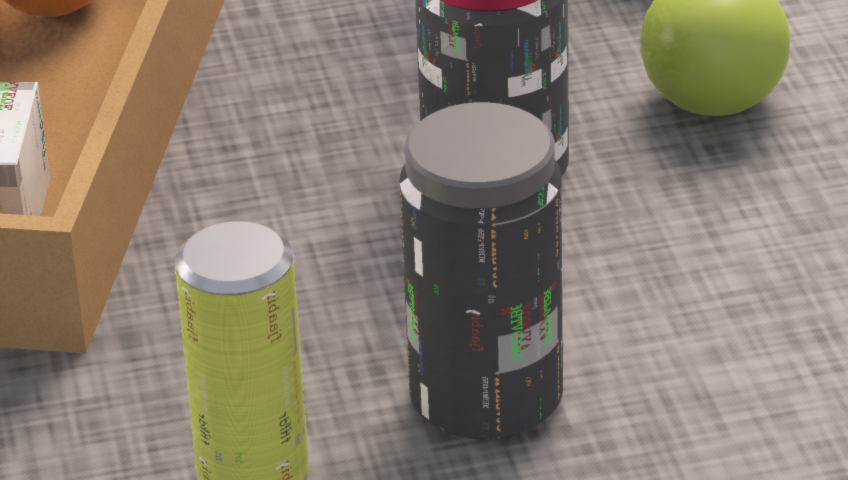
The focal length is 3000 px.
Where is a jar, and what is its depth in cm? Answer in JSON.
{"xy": [483, 270], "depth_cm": 137.3}
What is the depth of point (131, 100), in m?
1.564
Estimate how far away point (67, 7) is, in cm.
173.3
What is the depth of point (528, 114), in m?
1.392
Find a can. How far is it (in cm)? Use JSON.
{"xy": [242, 353], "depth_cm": 134.4}
